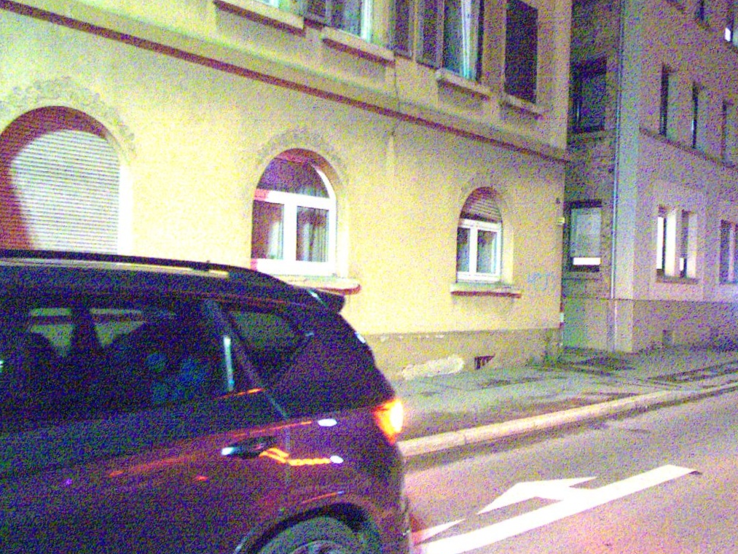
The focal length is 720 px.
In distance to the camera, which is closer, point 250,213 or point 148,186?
point 148,186

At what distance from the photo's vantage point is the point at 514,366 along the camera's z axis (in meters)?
12.3

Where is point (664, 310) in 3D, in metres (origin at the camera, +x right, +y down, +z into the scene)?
(6.78, 0.76, 16.81)

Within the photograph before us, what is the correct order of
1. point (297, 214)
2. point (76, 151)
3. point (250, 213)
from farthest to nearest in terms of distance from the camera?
1. point (297, 214)
2. point (250, 213)
3. point (76, 151)

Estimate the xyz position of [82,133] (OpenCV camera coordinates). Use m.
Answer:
(-2.91, -1.41, 7.29)

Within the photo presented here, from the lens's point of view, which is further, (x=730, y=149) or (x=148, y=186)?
(x=730, y=149)

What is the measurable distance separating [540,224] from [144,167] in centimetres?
781

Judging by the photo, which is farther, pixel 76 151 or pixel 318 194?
pixel 318 194

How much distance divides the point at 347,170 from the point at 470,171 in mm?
2748

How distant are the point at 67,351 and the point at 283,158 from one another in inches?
298

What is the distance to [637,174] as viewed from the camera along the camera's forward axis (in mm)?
15965

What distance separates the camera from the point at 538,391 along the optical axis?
964 cm

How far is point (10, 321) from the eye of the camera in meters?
2.13

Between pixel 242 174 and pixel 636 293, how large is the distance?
1050cm

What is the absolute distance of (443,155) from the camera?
438 inches

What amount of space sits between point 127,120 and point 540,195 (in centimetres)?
802

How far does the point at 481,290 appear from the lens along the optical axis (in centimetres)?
1191

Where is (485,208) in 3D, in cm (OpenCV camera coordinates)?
(197, -112, 1235)

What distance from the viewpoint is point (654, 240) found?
1643 cm

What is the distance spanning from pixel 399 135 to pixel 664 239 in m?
10.0

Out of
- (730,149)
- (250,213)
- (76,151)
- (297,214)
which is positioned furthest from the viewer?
(730,149)

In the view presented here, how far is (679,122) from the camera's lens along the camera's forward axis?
17404 millimetres

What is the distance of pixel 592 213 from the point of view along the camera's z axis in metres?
16.9
